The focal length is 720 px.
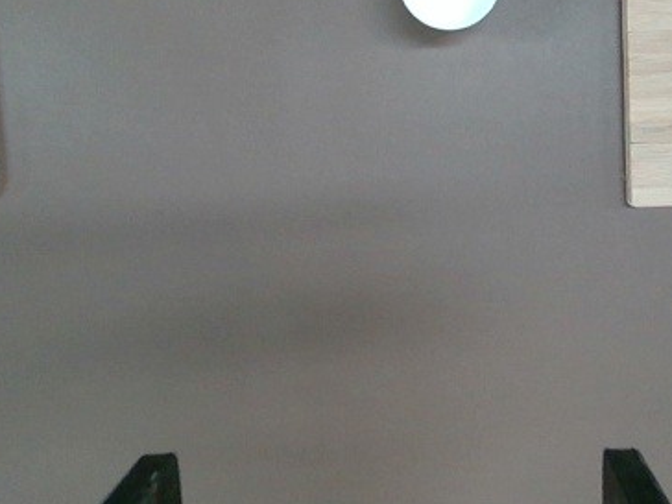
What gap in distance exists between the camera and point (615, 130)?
0.583 metres

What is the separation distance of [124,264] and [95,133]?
11.8 cm

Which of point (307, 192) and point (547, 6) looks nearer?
point (547, 6)

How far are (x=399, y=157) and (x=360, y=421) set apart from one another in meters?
0.244

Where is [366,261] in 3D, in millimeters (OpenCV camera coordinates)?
(28, 7, 638)

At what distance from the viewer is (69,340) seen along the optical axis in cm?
69.3

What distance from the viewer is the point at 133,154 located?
650 mm

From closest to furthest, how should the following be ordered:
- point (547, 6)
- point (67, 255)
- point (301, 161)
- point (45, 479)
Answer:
1. point (547, 6)
2. point (301, 161)
3. point (67, 255)
4. point (45, 479)

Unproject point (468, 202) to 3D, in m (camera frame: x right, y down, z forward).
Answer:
(0.115, -0.044, 0.614)

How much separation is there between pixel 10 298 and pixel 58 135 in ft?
0.510

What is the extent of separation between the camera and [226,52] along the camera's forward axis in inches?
24.44

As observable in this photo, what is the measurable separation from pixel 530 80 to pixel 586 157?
0.083 meters

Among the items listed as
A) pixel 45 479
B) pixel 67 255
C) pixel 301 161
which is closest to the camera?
pixel 301 161

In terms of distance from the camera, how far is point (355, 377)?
0.660m

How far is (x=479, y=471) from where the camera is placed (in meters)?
0.660

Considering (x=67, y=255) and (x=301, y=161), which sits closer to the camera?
(x=301, y=161)

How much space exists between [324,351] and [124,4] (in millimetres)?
348

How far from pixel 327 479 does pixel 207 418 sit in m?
0.124

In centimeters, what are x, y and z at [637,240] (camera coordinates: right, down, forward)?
(26.4, -0.9, 59.8)

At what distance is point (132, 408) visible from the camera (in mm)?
697

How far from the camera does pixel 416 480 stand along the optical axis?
67.1cm

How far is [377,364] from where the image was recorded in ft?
2.148
